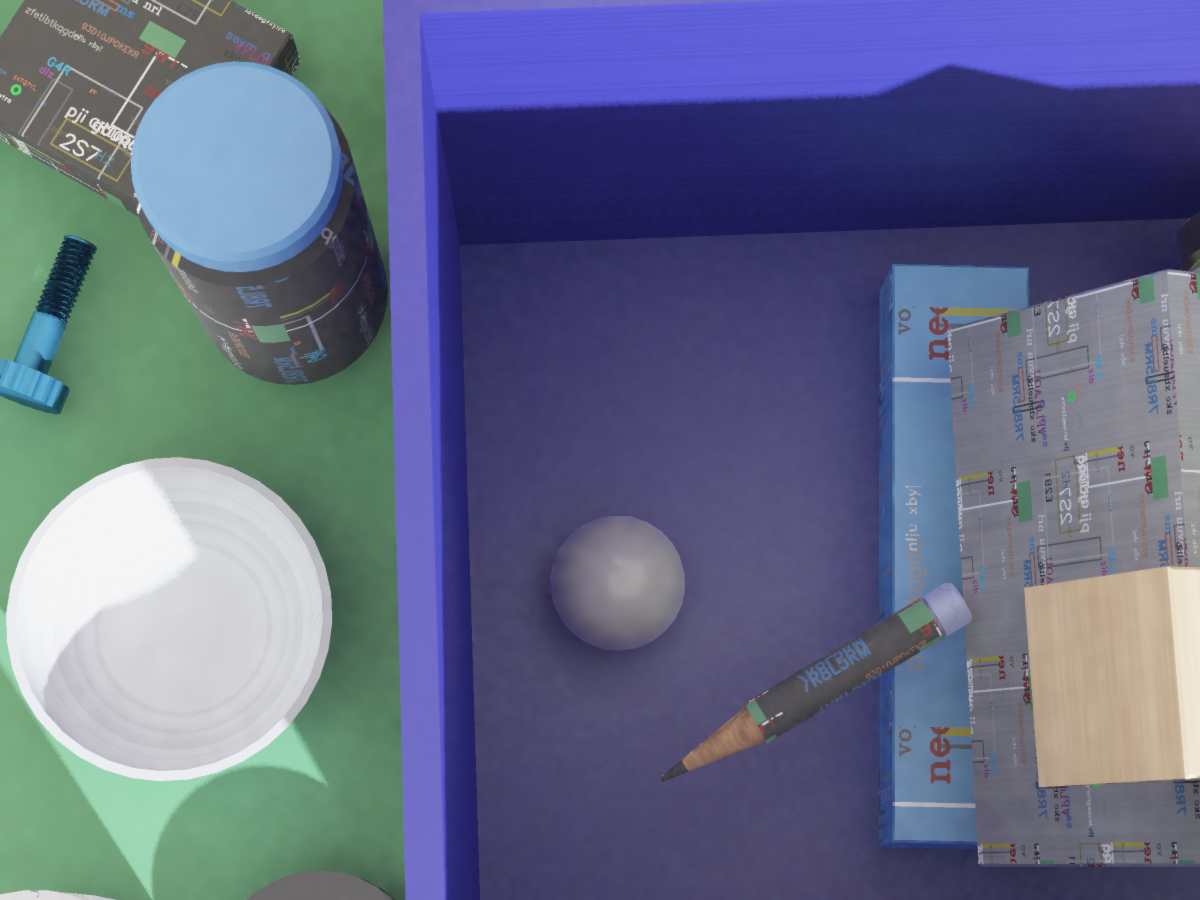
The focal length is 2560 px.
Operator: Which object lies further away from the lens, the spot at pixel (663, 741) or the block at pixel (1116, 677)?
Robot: spot at pixel (663, 741)
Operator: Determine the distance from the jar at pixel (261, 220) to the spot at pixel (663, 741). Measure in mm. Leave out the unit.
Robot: 230
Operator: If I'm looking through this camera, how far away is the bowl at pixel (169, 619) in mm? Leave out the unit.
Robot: 832
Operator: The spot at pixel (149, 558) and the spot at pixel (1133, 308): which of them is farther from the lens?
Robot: spot at pixel (149, 558)
